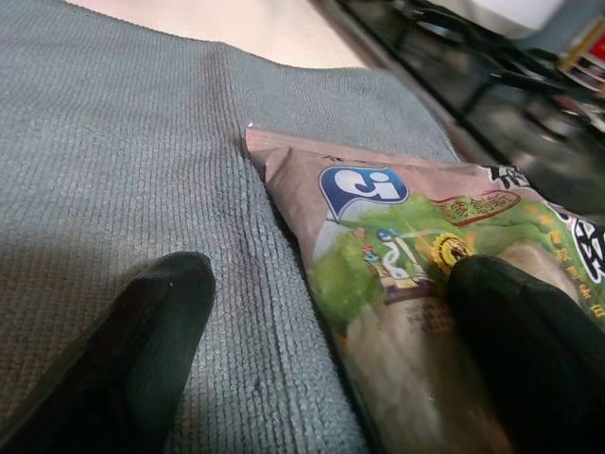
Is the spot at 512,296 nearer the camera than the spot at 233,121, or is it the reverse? spot at 512,296
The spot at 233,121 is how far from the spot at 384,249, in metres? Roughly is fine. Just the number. 0.09
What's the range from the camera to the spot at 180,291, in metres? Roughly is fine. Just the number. 0.08
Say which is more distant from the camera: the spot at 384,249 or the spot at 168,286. spot at 384,249
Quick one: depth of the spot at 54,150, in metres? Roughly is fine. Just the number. 0.12
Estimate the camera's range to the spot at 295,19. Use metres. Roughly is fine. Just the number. 0.30
